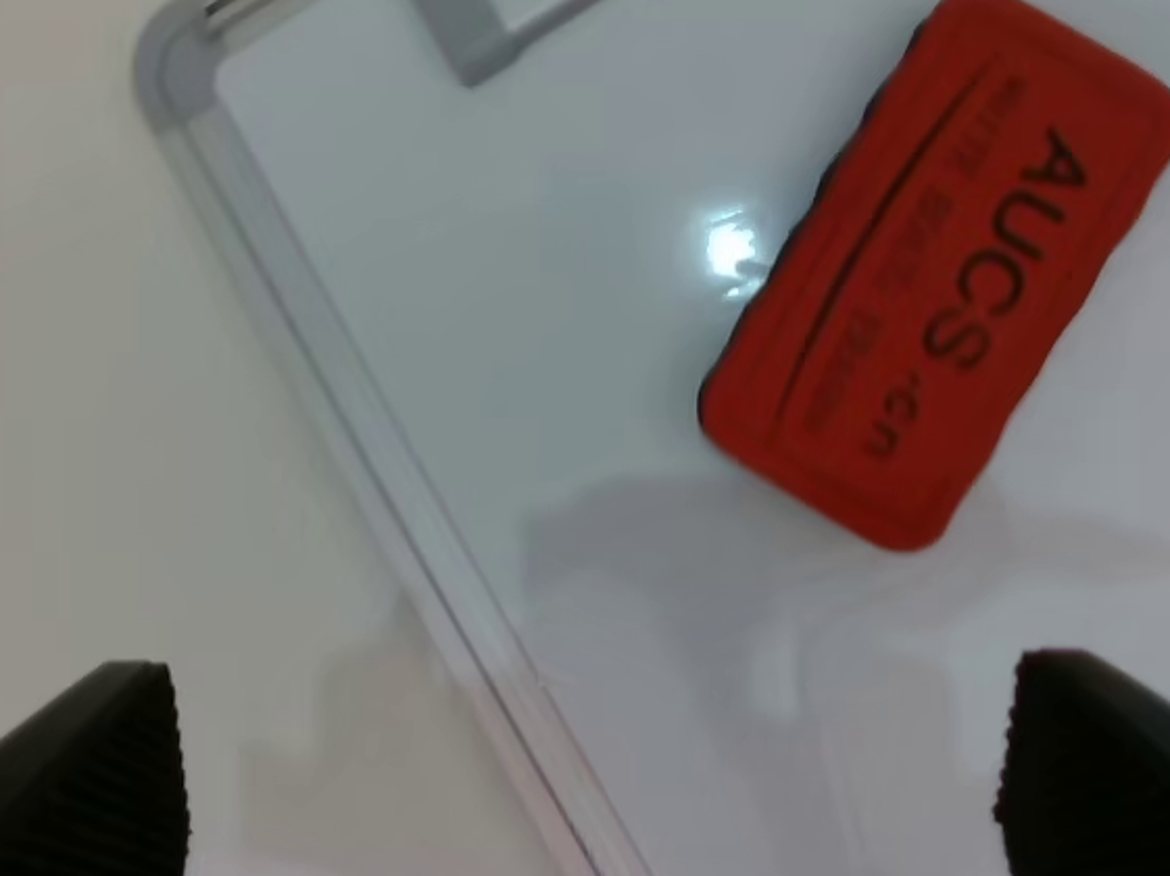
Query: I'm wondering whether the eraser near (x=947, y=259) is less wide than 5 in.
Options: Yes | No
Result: Yes
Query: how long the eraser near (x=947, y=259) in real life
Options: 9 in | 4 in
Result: 4 in
